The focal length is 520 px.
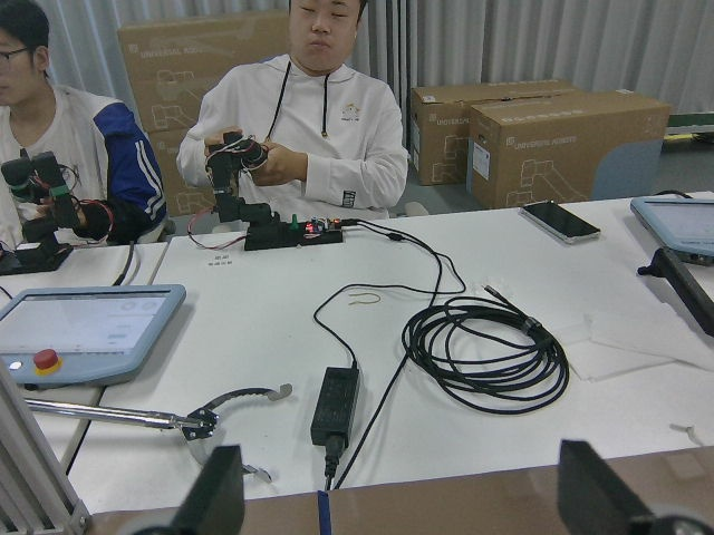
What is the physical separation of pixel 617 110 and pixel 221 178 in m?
2.227

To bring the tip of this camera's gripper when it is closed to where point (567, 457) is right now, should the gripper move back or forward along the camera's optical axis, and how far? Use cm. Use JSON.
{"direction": "back", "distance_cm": 2.2}

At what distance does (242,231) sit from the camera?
1094 millimetres

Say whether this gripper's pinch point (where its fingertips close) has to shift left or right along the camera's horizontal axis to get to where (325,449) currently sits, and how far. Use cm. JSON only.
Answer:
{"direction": "left", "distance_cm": 5.2}

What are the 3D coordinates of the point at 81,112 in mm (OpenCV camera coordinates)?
(-711, -399, 1326)

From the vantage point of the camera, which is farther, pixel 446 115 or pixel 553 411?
pixel 446 115

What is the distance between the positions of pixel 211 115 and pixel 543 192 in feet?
6.070

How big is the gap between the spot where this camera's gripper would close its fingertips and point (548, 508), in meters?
0.372

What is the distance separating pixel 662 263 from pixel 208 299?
768mm

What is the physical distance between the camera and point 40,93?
126.5 centimetres

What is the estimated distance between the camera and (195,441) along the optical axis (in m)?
0.620

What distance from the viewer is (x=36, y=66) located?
48.75 inches

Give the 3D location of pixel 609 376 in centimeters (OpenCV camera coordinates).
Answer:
(33.5, 14.6, 69.3)

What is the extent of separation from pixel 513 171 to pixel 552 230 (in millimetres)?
1643

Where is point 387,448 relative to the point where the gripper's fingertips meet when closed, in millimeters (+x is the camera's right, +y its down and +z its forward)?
(22, 157, 455)

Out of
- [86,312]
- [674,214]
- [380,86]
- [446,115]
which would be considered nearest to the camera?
[86,312]

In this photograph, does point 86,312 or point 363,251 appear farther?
point 363,251

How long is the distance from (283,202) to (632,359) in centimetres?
87.7

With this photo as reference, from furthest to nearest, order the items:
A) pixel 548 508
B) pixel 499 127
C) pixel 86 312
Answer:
pixel 499 127
pixel 86 312
pixel 548 508

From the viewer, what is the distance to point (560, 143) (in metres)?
2.533

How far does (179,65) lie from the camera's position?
2504mm

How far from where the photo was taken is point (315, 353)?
761 mm

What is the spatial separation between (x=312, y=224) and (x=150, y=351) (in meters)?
0.428

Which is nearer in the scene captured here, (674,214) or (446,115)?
(674,214)

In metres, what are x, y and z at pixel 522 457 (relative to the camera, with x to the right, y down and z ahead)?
(0.188, 0.219, 0.596)

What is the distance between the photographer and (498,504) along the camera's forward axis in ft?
1.526

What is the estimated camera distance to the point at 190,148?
1.383 meters
